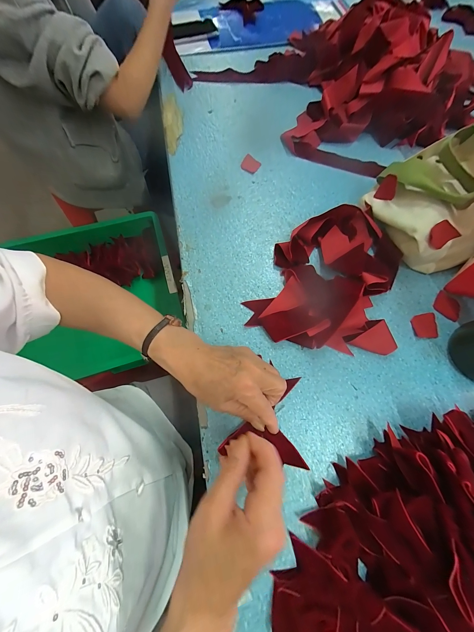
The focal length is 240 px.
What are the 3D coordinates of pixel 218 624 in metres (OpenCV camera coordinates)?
(-0.013, 0.215, 0.167)

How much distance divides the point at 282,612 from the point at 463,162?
0.586m

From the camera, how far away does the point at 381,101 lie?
17.76 inches

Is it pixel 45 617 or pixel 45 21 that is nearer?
pixel 45 617

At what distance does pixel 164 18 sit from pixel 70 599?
0.781m

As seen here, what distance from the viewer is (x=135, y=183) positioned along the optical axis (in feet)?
2.411

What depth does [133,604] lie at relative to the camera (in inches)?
7.61

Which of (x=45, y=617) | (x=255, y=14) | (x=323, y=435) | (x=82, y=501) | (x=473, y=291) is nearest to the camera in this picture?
(x=45, y=617)

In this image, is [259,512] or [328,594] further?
[328,594]

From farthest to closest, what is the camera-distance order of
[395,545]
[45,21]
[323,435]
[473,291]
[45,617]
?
[45,21] → [473,291] → [323,435] → [395,545] → [45,617]

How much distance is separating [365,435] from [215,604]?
0.697 ft

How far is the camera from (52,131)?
0.548 meters

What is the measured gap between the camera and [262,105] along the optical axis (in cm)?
52.7

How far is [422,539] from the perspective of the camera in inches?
7.99

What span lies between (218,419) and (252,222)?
0.304 m

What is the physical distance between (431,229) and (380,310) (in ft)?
0.401

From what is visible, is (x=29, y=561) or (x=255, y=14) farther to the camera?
(x=255, y=14)

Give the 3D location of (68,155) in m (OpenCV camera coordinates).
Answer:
(-0.429, -0.408, 0.613)

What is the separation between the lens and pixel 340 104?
19.67 inches

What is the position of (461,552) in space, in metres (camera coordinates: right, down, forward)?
(0.184, 0.193, 0.197)

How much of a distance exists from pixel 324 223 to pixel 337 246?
1.58 inches

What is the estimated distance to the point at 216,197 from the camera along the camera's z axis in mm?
419

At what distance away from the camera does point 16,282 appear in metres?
0.226
